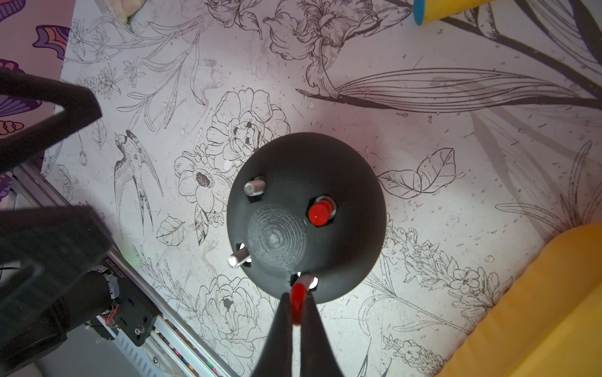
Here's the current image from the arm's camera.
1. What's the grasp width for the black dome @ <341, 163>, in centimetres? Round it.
About 10 cm.
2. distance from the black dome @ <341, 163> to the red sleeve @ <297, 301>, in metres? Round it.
0.07 m
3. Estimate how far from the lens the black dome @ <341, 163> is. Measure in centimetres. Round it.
About 13 cm.
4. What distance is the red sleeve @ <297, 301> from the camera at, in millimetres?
93 mm.
